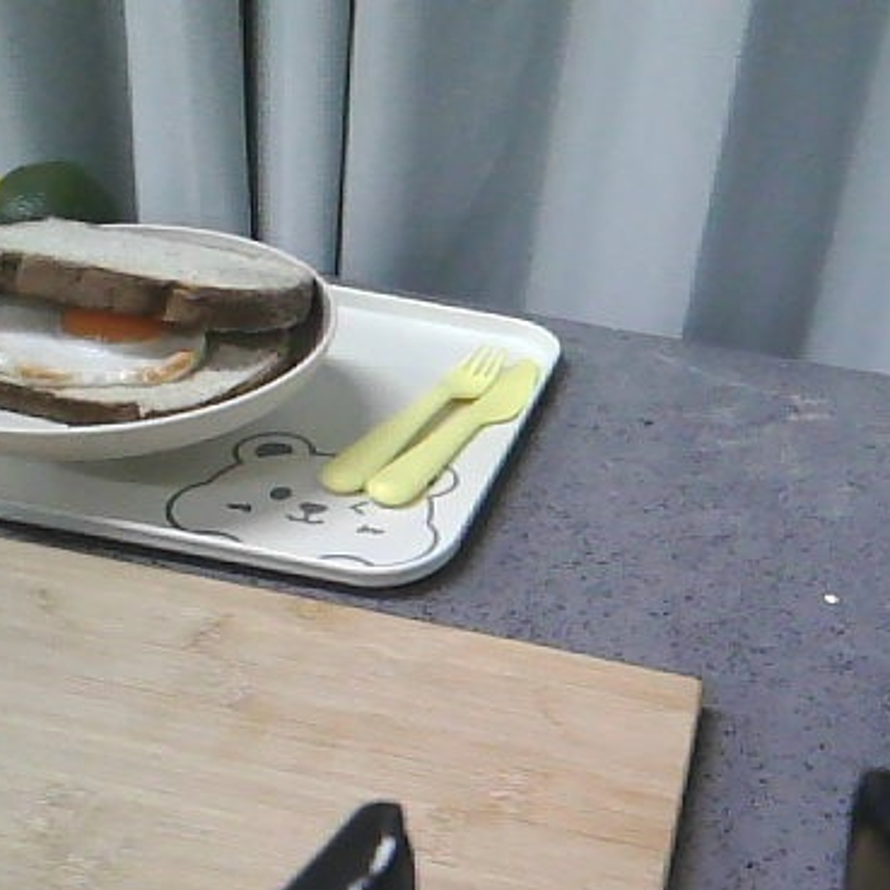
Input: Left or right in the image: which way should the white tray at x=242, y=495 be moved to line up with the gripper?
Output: right
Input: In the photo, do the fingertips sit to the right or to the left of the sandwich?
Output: right
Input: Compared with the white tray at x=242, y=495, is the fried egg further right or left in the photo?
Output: left
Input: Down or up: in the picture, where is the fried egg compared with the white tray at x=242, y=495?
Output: up
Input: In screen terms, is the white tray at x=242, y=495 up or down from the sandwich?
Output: down
